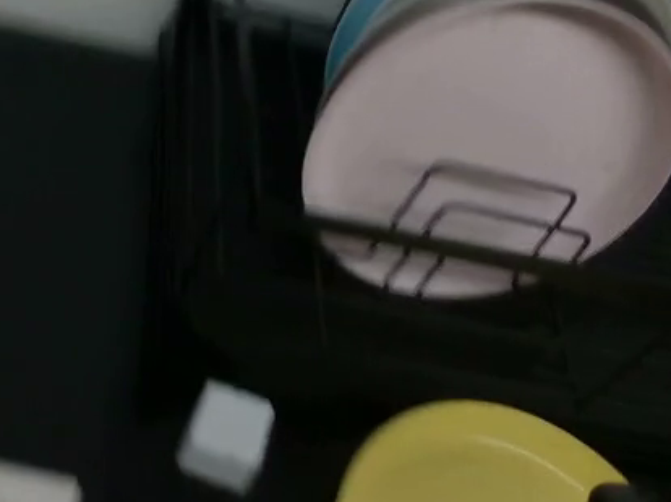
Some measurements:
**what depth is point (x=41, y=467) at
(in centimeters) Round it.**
Roughly 43 centimeters from the viewpoint.

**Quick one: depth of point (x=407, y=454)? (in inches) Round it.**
20 inches from the camera.

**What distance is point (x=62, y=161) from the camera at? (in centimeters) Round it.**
Around 58 centimeters.

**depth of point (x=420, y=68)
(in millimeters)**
Roughly 496 millimeters.

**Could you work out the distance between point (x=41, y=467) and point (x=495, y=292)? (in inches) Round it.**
They're about 12 inches apart.

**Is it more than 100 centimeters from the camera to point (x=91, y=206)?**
no

